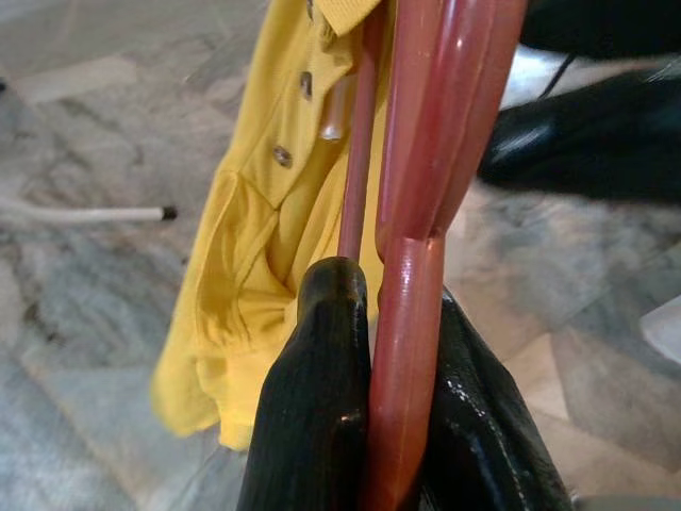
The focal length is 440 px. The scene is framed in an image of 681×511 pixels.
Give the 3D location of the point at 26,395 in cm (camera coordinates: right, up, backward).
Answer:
(-50.4, -22.2, -67.7)

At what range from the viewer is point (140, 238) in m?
0.84

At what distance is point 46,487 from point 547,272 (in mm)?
985

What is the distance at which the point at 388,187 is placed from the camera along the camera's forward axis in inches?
2.60

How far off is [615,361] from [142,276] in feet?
3.10

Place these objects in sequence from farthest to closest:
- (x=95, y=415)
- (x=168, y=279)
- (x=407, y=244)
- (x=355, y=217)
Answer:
(x=168, y=279)
(x=95, y=415)
(x=355, y=217)
(x=407, y=244)

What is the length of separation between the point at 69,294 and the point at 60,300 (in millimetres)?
18

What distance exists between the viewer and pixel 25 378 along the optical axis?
0.69 meters

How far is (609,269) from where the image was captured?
981 mm

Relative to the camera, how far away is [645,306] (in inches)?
37.34

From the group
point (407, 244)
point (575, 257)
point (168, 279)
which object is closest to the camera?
point (407, 244)

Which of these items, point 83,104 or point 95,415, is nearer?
point 95,415

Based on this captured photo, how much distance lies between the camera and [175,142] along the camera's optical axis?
3.181 ft

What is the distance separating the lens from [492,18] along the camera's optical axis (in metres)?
0.05

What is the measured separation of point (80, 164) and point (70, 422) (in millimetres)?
527

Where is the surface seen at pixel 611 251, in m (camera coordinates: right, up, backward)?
(0.626, 0.008, -1.011)

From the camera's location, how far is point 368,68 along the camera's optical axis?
0.452 feet

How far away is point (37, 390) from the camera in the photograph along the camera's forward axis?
0.68 metres

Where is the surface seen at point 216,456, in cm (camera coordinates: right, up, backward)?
(-20.1, -31.5, -67.2)

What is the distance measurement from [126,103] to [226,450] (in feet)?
2.67

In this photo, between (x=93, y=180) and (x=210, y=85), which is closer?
(x=93, y=180)

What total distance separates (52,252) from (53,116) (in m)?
0.35

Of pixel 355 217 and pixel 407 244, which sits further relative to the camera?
pixel 355 217
